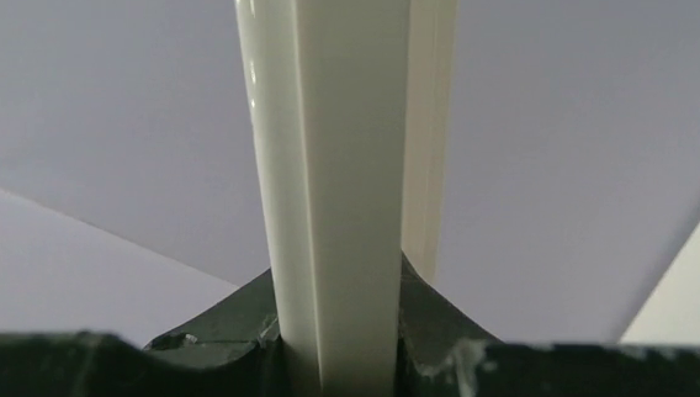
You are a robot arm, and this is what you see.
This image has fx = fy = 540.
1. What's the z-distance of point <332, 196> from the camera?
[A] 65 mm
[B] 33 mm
A
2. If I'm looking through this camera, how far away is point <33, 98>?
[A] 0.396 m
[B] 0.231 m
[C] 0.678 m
C
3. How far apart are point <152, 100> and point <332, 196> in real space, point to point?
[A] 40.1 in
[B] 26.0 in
B
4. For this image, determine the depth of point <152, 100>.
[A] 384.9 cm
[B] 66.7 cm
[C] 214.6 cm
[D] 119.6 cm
B
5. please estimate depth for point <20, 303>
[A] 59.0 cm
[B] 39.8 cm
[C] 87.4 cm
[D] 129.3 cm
A
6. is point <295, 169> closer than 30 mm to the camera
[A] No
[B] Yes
A
